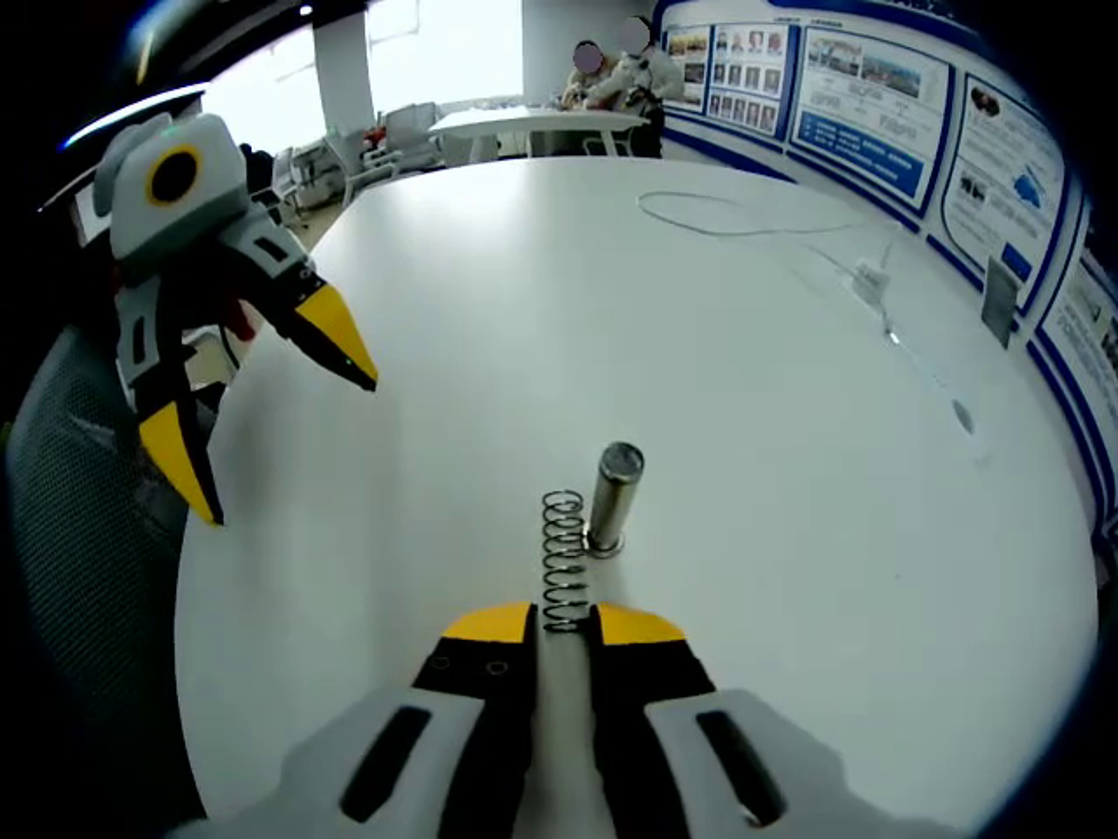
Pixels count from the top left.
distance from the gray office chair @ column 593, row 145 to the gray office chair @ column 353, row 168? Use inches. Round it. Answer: Approximately 57 in
